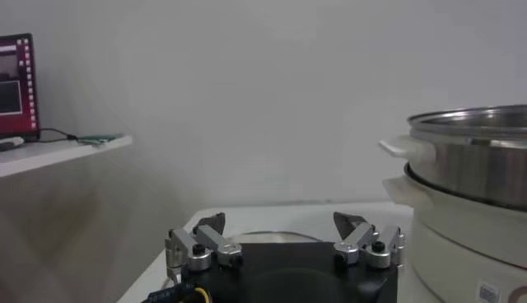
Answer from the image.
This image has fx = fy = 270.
(1) How much length does the handle at pixel (405, 147) have?
Solution: about 7.1 cm
(2) Looking at this photo, what's the depth of the handle at pixel (405, 147)?
Solution: about 32.1 cm
